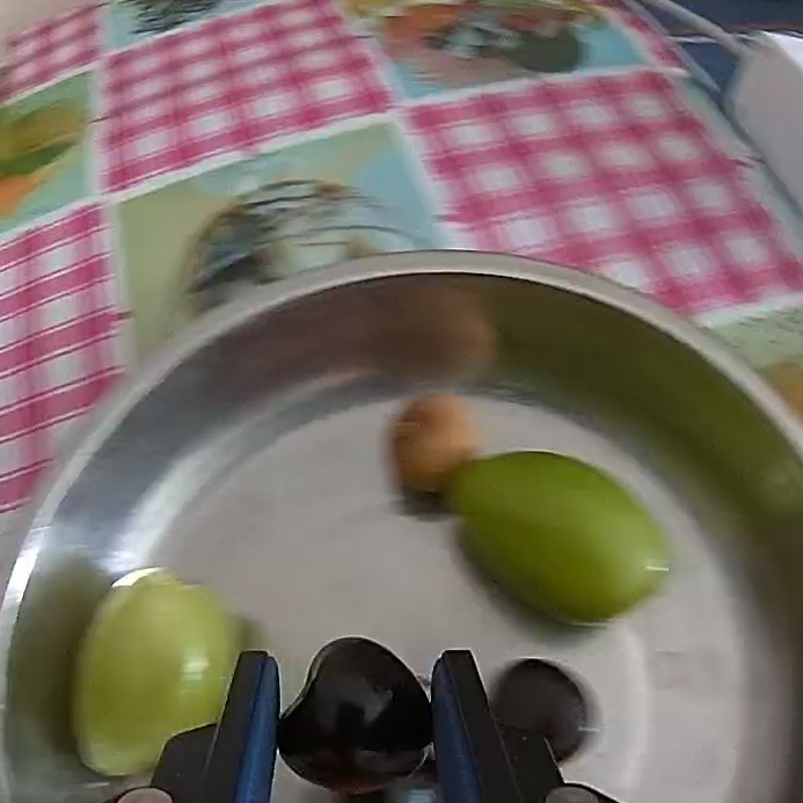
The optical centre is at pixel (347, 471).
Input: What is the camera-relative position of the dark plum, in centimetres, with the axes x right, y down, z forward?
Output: (0.2, 4.0, 12.0)
